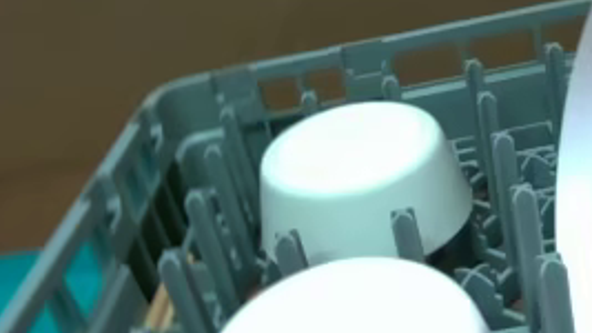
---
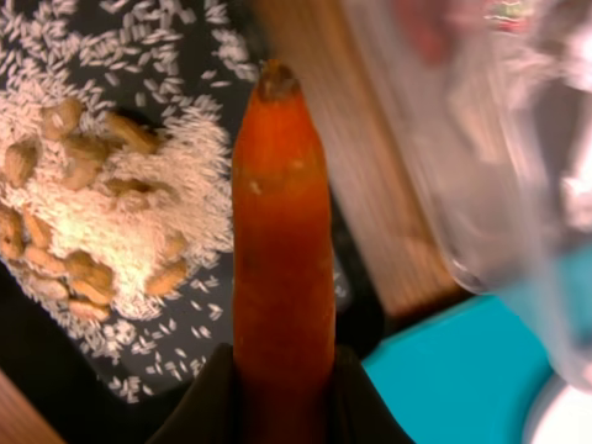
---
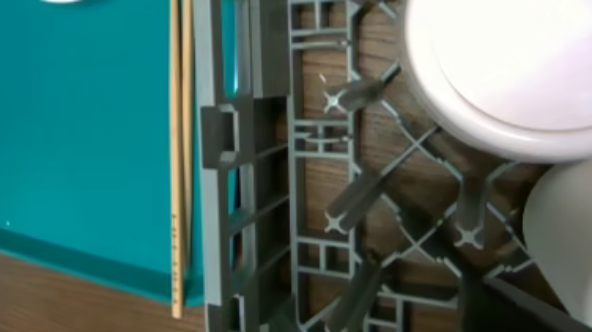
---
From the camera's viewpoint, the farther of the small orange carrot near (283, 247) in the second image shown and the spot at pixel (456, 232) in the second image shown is the spot at pixel (456, 232) in the second image shown.
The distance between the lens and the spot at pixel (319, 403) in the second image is 0.078m.
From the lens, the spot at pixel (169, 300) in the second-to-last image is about 0.231m away.
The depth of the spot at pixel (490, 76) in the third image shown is 0.194m.
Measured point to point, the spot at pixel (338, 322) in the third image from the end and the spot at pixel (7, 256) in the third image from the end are 0.367m apart.
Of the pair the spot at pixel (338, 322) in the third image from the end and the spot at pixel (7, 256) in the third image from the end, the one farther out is the spot at pixel (7, 256) in the third image from the end.
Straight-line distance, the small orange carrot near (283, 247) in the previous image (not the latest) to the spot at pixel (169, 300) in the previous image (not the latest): 0.177m.
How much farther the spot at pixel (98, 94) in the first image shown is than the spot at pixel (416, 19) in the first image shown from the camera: 0.088m.
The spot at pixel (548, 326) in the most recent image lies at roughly 0.081m from the camera.
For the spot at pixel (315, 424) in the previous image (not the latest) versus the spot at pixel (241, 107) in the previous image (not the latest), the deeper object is the spot at pixel (241, 107) in the previous image (not the latest).
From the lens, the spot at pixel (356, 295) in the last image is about 0.271m away.
